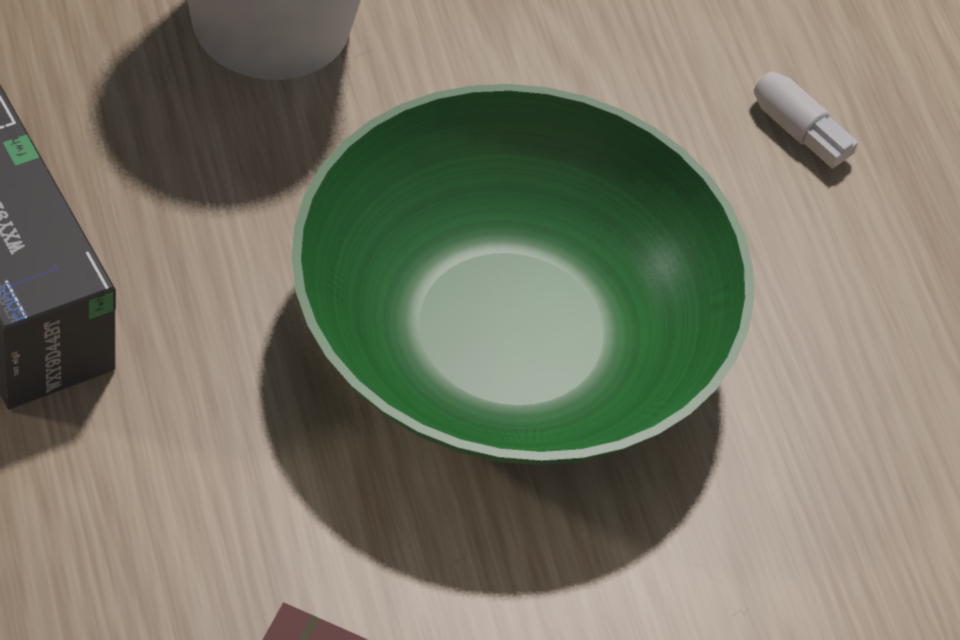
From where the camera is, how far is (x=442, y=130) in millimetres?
934

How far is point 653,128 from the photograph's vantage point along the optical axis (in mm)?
931

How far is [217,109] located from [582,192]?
0.439ft

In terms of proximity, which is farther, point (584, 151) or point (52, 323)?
point (584, 151)

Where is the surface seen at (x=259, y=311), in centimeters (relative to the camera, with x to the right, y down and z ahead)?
(-7.4, -0.3, 91.9)

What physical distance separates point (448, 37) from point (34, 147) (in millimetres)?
178

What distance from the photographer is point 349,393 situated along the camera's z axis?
0.904 metres

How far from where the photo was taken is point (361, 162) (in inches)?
36.17

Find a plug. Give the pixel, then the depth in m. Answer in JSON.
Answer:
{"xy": [804, 118], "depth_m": 0.977}

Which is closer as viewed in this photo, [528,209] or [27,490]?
[27,490]

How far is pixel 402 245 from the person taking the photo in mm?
931

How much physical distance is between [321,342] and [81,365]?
8.2cm

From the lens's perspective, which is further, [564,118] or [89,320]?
[564,118]

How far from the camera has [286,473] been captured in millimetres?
883

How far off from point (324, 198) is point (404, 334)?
5.3 cm

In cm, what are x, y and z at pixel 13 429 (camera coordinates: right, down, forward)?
(-15.0, 3.5, 88.2)

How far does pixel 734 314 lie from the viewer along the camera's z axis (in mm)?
895

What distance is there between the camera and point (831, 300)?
3.110 ft
